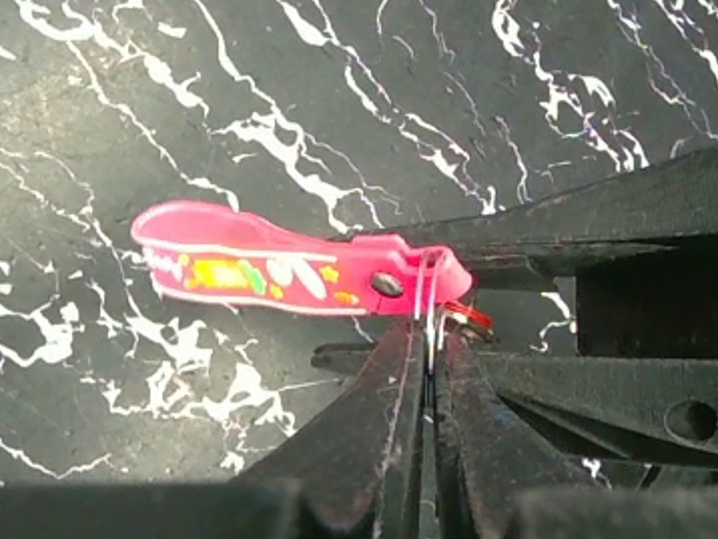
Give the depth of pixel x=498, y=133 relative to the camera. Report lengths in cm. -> Roughly 43.5cm
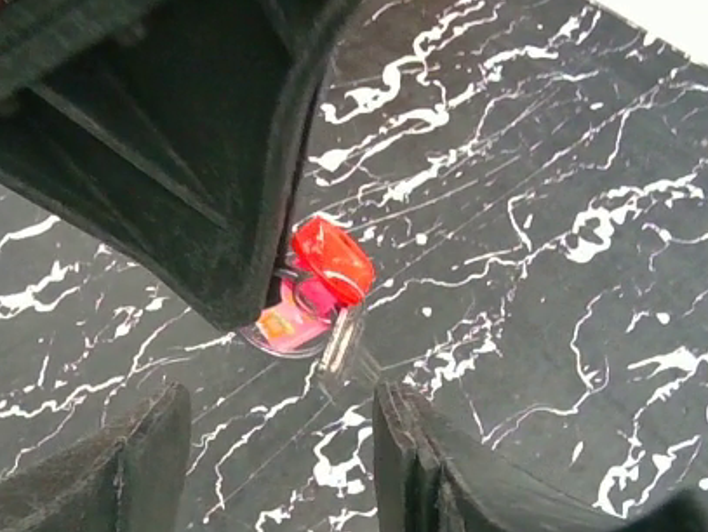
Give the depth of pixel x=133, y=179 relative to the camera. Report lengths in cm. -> Roughly 13.3cm
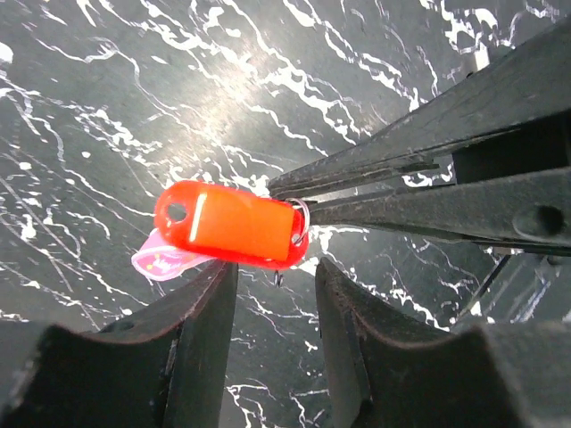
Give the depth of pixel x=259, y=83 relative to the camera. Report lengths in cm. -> Roughly 31.8cm
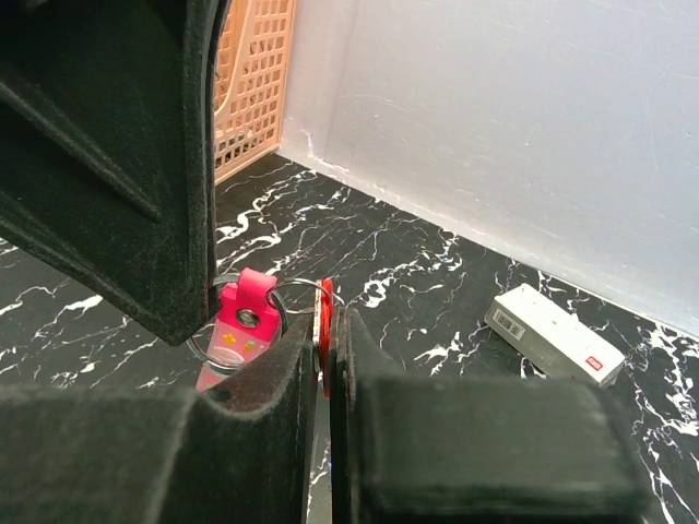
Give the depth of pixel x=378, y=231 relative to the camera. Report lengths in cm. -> Roughly 52.1cm
